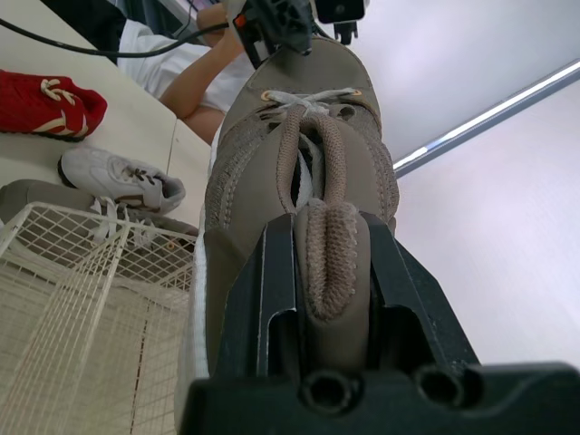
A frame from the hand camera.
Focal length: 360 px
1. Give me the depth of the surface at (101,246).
32.8 centimeters
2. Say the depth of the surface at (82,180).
41.8 centimeters
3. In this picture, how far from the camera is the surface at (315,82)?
20.4 centimeters
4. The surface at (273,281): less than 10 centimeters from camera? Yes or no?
Yes
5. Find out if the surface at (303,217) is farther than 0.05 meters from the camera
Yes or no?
Yes
